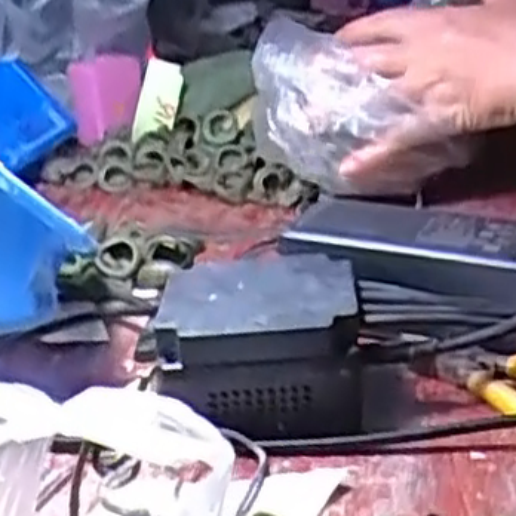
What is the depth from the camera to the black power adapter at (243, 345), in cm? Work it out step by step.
Opposite edges: (150, 323), (358, 323)
Real size across the line of sight ≈ 8.6 cm
Size in the image = 358 - 150 = 208 px
Focal length ≈ 980 px
Distance from the camera = focal length · real size / size in the image = 980 · 8.6 / 208 = 40.5 cm
